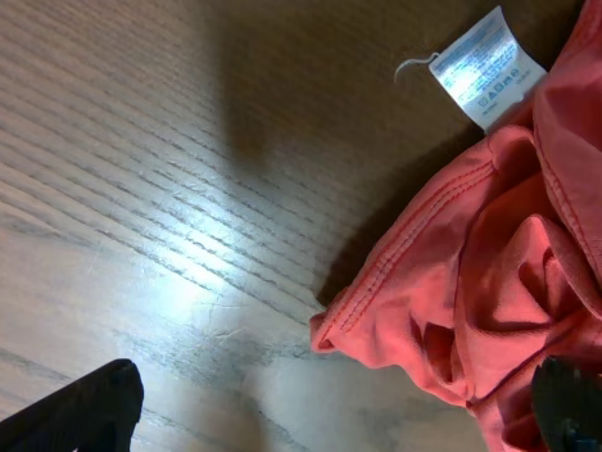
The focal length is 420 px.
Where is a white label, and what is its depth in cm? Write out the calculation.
Position in the image: (484, 69)
Edges: (462, 36), (519, 103)
Apparent span = sqrt((519 - 462)^2 + (103 - 36)^2) = 88 px
Real span ≈ 3.6 cm
Depth = focal length * real span / apparent span = 420 * 3.6 / 88 = 17.2 cm
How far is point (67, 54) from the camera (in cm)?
14.8
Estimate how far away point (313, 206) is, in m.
0.176
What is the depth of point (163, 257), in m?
0.176
